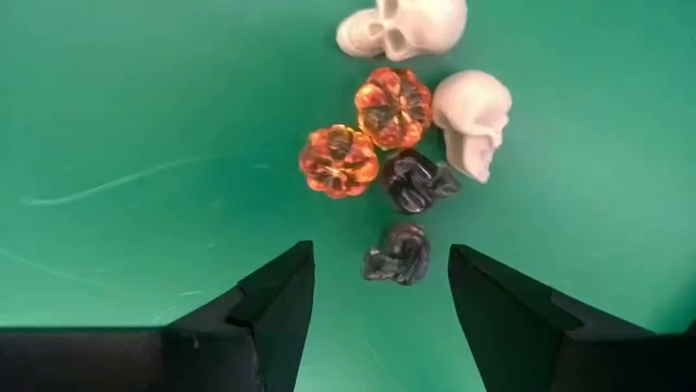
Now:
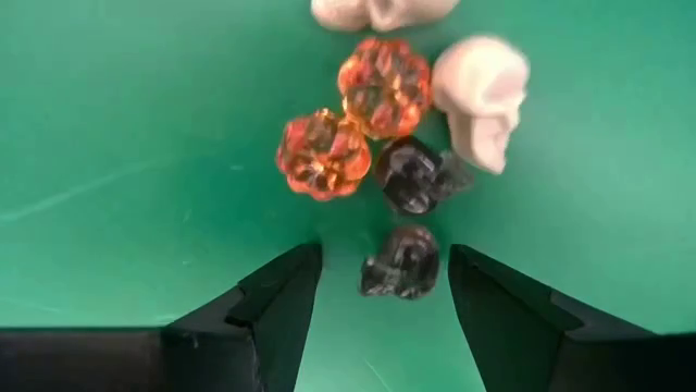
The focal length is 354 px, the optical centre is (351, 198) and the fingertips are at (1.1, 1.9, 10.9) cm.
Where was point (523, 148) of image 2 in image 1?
[507, 161]
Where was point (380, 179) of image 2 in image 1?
[385, 182]
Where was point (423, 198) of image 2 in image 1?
[421, 200]
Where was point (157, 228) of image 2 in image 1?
[188, 216]
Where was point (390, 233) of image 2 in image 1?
[390, 228]
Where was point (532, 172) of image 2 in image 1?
[515, 181]
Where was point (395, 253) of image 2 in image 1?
[393, 244]
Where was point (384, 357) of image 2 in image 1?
[381, 336]
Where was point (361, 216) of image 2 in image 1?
[367, 212]
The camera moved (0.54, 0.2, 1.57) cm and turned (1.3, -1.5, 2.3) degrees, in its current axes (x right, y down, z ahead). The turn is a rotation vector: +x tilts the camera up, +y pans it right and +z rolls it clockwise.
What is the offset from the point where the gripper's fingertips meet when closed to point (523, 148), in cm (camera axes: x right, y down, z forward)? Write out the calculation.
In image 1: (507, 161)
Lens distortion: small
With the camera's turn undone = (507, 161) rotated by (-1.3, 1.5, -2.3) degrees = (516, 162)
Disparity in y = 162 - 148 = 14 px
Pixels from centre = 162 - 198 = -36 px
Depth = (focal length * move down - pixels from centre * move ahead) / disparity = (354 * 0.2 - (-36) * 1.57) / 14 = (70.8 - (-56.52)) / 14 = 127.32 / 14 = 9.1 cm
Right of the camera = (x - centre x) * depth / focal length = (523 - 351) * 9.1 / 354 = 4.4 cm
Down from the camera = (y - centre y) * depth / focal length = (148 - 198) * 9.1 / 354 = -1.3 cm
Offset = (right, down, depth) - fingertips = (4.4, -1.3, 9.1) - (1.1, 1.9, 10.9) = (3.3, -3.2, -1.8) cm
Is that point where the fingertips would close? no
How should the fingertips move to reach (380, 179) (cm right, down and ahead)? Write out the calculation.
In image 1: (385, 182)
Lens distortion: small
With the camera's turn undone = (385, 182) rotated by (-1.3, 1.5, -2.3) degrees = (394, 188)
Disparity in x = 394 - 380 = 14 px
Pixels from centre = 394 - 351 = 43 px
Depth = (focal length * move right - pixels from centre * move ahead) / disparity = (354 * 0.54 - 43 * 1.57) / 14 = (191.16 - 67.51) / 14 = 123.65 / 14 = 8.8 cm
Right of the camera = (x - centre x) * depth / focal length = (380 - 351) * 8.8 / 354 = 0.7 cm
Down from the camera = (y - centre y) * depth / focal length = (179 - 198) * 8.8 / 354 = -0.5 cm
Offset = (right, down, depth) - fingertips = (0.7, -0.5, 8.8) - (1.1, 1.9, 10.9) = (-0.4, -2.4, -2.1) cm
Is that point where the fingertips would close? no
